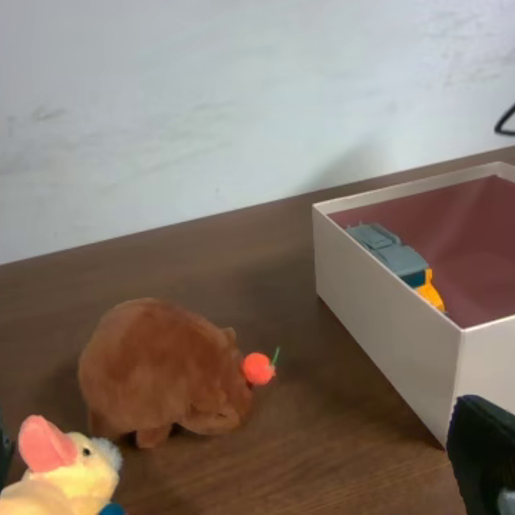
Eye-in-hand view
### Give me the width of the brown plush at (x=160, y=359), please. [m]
0.104 m

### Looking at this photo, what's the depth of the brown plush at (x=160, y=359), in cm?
28.3 cm

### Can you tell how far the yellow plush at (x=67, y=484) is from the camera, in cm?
24.1 cm

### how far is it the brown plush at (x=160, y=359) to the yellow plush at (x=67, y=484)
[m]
0.082 m

